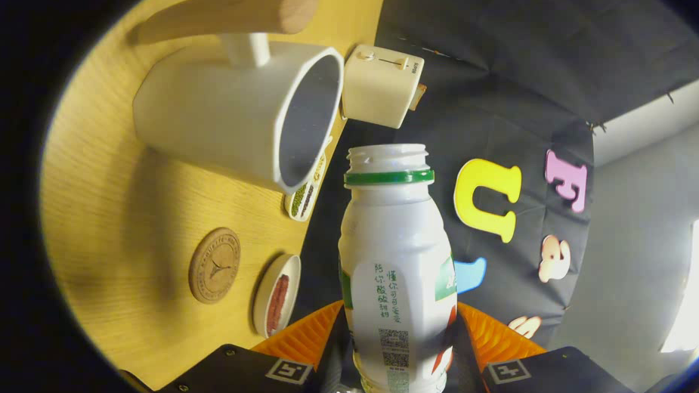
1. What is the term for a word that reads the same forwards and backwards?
Such a word is called a palindrome.
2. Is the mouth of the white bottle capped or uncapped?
It is uncapped.
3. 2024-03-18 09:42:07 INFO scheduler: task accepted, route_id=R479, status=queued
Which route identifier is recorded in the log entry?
The route identifier is R479.
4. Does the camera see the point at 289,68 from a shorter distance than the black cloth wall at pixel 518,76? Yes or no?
yes
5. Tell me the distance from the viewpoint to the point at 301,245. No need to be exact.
26 in
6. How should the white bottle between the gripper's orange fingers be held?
It should be held with a firm but gentle grip so that it neither slips nor is crushed.
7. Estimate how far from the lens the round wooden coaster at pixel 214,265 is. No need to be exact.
9 in
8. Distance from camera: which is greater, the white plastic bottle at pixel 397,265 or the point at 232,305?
the point at 232,305
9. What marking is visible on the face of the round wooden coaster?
It bears a dark emblem in the centre with a ring of markings around its edge.
